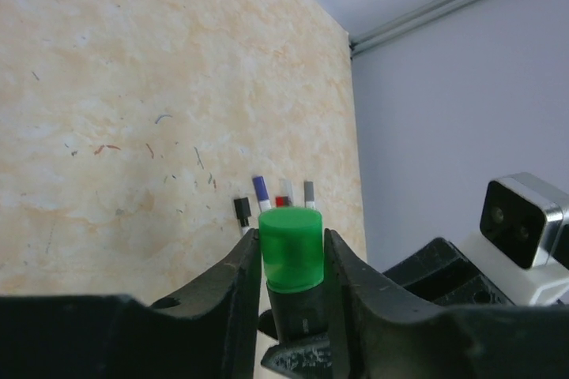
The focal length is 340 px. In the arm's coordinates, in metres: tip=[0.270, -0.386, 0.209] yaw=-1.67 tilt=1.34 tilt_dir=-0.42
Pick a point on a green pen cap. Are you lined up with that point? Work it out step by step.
Green pen cap: pixel (289, 224)
Going straight down, the gripper lands at: (90, 260)
Offset right in the picture ≈ -0.014 m (measured parallel to the ground, though from here the point appears right of the landing spot)
Offset up in the picture ≈ 0.001 m
Picture right, in the arm's axes = (cos(yaw), sin(yaw)) = (cos(-1.67), sin(-1.67)) = (-0.099, -0.995)
Picture up, in the arm's axes = (-sin(yaw), cos(yaw)) = (0.995, -0.099)
Move = offset right * picture right + offset up * picture up = -0.014 * (-0.099, -0.995) + 0.001 * (0.995, -0.099) = (0.002, 0.014) m
Goal = tip + move = (0.270, -0.386) + (0.002, 0.014) = (0.272, -0.372) m
Distance to move = sqrt(0.002^2 + 0.014^2) = 0.014 m
Lined up (within 0.02 m)? 0.014 < 0.02, so yes
